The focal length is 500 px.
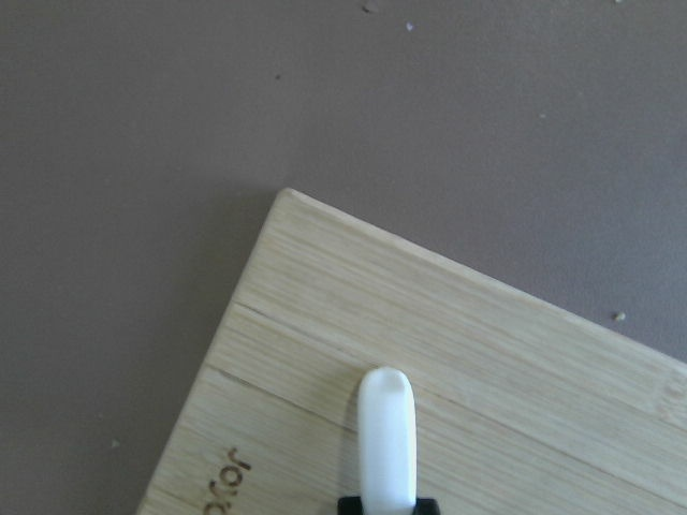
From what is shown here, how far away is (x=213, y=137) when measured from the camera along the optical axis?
179 millimetres

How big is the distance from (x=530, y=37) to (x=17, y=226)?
197 millimetres

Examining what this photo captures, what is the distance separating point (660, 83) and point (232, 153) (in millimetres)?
152

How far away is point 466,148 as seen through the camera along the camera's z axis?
0.575ft

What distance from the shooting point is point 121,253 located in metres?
0.181

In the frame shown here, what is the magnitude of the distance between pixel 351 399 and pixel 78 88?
148mm

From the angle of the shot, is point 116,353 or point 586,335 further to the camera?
point 116,353

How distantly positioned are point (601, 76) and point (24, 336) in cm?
22.8

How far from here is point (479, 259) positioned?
0.576 feet

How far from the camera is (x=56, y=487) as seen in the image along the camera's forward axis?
0.184 metres

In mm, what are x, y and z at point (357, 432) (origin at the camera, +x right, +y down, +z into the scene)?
(4, 53, 149)

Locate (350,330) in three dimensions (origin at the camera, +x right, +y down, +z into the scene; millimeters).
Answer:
(2, 24, 160)

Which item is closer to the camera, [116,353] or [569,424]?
[569,424]

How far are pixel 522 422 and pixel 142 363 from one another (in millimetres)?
133

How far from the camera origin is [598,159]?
173mm

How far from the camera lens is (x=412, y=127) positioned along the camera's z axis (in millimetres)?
176

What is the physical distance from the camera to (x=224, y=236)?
179 millimetres

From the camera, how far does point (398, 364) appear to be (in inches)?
6.27

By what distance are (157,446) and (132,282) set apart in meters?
0.061

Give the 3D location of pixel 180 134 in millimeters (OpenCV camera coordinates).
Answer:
(-59, -44, 179)

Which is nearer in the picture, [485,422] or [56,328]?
[485,422]
